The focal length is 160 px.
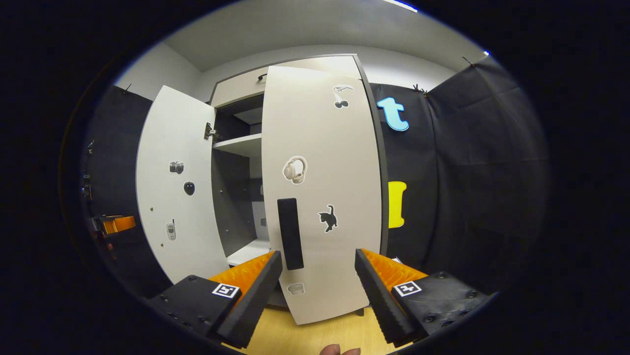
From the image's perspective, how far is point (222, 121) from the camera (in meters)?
0.479

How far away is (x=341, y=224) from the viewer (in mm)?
331

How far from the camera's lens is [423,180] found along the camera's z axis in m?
0.862

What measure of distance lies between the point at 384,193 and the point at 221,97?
2.035 ft

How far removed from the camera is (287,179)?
30.9 centimetres

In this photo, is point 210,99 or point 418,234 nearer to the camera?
point 210,99

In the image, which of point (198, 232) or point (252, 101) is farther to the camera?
point (252, 101)

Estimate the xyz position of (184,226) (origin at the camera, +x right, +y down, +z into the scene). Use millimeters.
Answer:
(-338, 141, 285)

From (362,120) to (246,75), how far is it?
1.463 feet

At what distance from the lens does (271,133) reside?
12.01 inches

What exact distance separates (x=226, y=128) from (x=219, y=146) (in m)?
0.116

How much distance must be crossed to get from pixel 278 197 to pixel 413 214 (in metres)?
0.940

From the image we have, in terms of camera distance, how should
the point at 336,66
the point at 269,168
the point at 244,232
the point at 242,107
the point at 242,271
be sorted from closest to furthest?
the point at 242,271 < the point at 269,168 < the point at 336,66 < the point at 242,107 < the point at 244,232

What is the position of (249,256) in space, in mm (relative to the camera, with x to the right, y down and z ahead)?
(-236, 320, 464)

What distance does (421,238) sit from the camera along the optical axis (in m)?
0.848

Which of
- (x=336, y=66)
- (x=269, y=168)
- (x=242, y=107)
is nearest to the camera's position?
(x=269, y=168)

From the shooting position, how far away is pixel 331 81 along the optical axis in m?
0.346

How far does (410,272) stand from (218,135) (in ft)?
2.006

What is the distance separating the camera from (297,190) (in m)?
0.313

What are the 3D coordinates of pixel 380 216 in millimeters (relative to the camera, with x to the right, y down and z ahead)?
(158, 105, 348)

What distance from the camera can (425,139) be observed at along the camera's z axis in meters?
0.865

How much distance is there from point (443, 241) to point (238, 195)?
4.108 feet

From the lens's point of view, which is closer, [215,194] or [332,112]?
[332,112]
